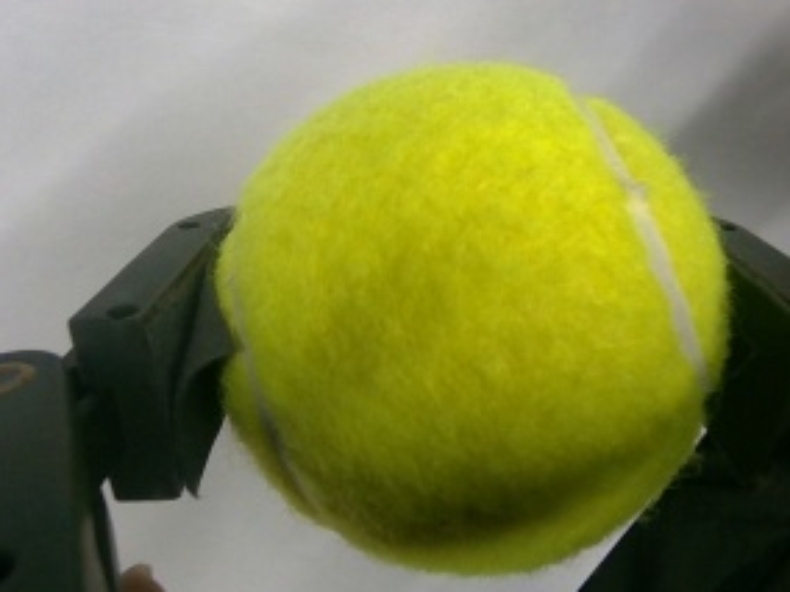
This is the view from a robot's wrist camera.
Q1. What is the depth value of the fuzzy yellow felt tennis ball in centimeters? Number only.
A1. 5.2

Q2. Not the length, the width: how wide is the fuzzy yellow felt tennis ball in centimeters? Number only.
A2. 5.3

